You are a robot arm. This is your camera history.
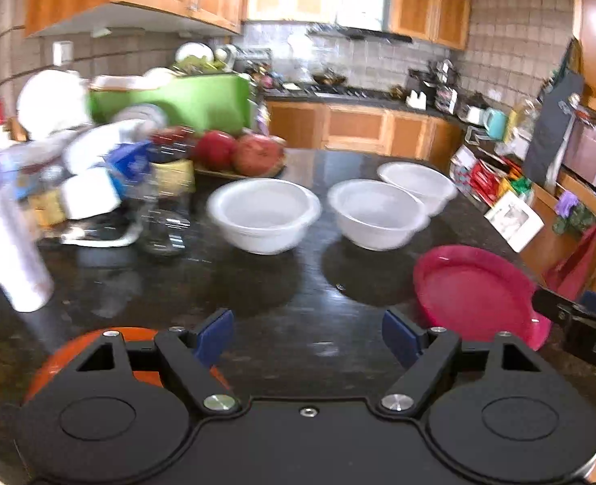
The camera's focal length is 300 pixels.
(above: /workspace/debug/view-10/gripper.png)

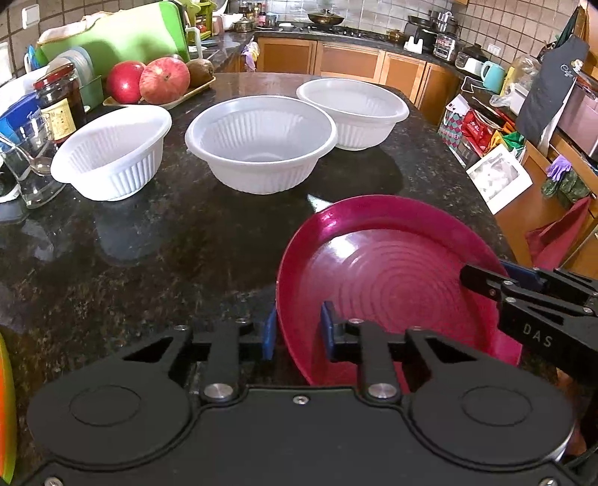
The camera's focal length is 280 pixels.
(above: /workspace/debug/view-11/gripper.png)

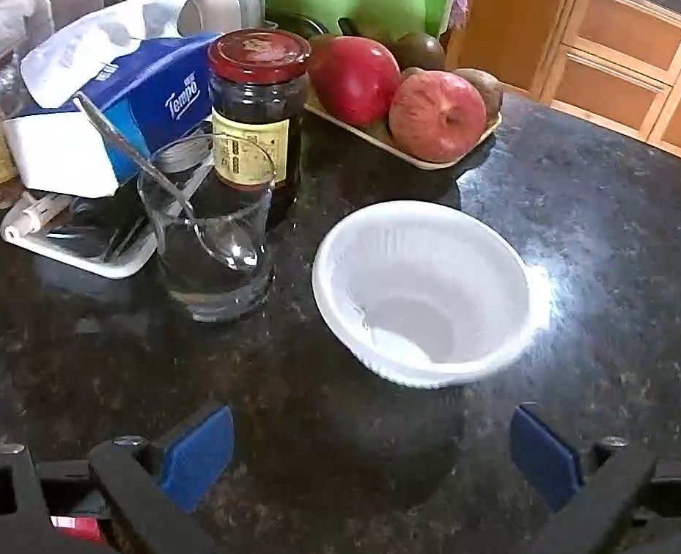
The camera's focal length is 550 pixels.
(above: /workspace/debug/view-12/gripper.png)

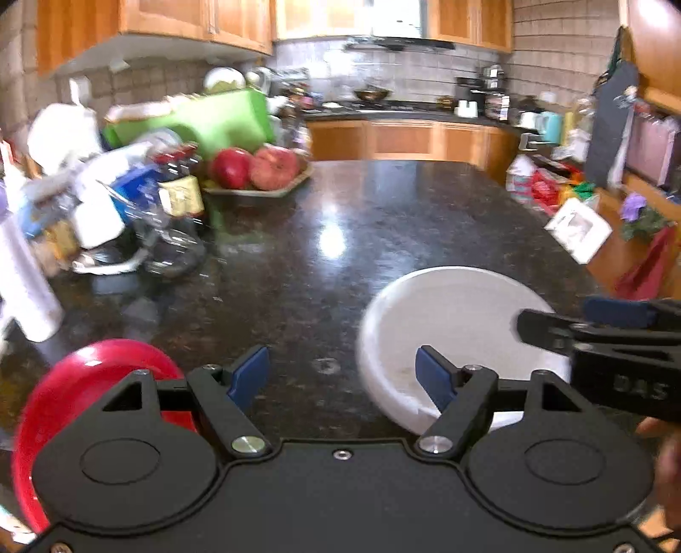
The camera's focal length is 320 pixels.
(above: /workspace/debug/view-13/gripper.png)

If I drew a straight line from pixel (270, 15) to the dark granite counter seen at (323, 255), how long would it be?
2725 millimetres
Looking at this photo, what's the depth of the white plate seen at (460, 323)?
191 millimetres
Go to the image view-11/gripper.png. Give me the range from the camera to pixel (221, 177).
216 millimetres
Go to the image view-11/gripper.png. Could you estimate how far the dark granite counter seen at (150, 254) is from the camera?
197 millimetres
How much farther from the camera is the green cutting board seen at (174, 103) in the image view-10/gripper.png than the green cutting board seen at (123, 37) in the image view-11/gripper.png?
231 millimetres
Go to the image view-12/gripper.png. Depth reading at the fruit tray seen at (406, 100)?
433 millimetres
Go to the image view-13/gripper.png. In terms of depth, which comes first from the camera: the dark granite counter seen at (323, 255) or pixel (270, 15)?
The dark granite counter seen at (323, 255)
